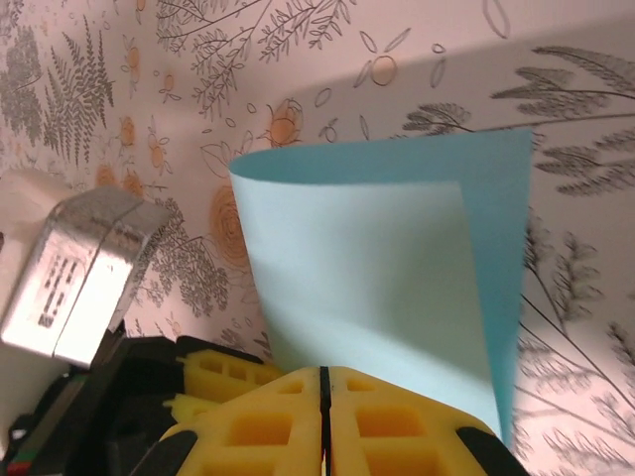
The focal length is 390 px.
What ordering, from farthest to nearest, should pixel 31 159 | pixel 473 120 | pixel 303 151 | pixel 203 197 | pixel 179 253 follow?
pixel 31 159 > pixel 179 253 > pixel 203 197 > pixel 303 151 > pixel 473 120

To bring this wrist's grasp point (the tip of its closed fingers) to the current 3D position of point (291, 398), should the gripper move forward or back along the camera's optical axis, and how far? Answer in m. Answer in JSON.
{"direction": "back", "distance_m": 0.020}

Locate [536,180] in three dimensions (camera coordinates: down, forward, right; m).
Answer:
(-0.015, 0.100, 0.056)

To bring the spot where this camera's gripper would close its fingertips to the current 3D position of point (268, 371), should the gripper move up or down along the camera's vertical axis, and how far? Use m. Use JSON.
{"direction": "down", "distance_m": 0.022}

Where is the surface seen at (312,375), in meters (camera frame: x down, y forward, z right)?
(0.030, 0.083, -0.002)

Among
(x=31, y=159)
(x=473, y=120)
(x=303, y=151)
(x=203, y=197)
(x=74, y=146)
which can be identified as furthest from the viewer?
(x=31, y=159)

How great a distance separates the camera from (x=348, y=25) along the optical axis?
130 millimetres

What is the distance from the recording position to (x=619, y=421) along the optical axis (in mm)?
95

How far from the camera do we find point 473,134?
108mm

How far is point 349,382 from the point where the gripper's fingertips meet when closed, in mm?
14

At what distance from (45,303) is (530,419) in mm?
135

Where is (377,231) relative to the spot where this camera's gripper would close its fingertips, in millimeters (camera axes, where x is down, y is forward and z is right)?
(-38, 32, 17)

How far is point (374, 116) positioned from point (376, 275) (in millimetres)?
53

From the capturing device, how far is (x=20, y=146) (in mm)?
406

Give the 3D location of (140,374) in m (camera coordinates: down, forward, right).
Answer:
(0.051, 0.142, -0.067)

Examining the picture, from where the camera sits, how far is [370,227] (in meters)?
0.13

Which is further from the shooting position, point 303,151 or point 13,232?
point 303,151

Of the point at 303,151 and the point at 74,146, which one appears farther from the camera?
the point at 74,146

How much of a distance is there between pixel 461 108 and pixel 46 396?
0.16 m

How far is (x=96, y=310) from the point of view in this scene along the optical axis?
101 mm

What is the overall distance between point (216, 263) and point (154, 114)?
95 millimetres

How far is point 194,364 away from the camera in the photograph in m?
0.15

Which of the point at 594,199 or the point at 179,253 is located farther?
the point at 179,253

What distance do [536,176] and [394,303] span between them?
0.190ft

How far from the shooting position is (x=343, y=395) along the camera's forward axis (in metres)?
0.07

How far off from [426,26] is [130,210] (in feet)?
0.33

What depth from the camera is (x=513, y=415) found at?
0.11 meters
